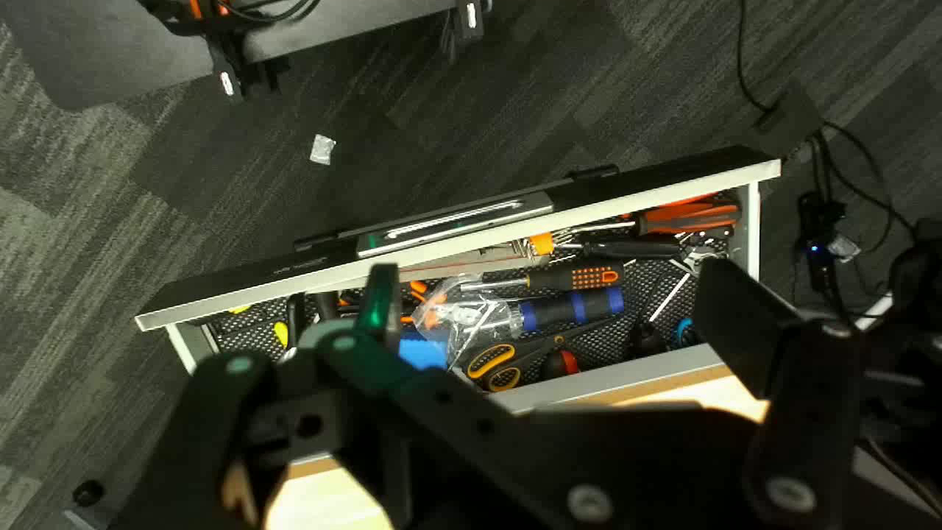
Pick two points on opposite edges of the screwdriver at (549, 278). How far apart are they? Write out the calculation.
True span ≈ 19.1 cm
Edges: (460, 287), (623, 271)
Apparent span = sqrt((623 - 460)^2 + (287 - 271)^2) = 164 px
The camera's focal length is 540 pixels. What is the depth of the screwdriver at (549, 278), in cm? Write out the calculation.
Depth = focal length * true span / apparent span = 540 * 19.1 / 164 = 62.9 cm
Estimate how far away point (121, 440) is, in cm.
153.6
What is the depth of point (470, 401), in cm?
8.7
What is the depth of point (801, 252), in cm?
153.1
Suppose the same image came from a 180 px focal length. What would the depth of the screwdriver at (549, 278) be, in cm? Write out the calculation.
Depth = focal length * true span / apparent span = 180 * 19.1 / 164 = 21.0 cm
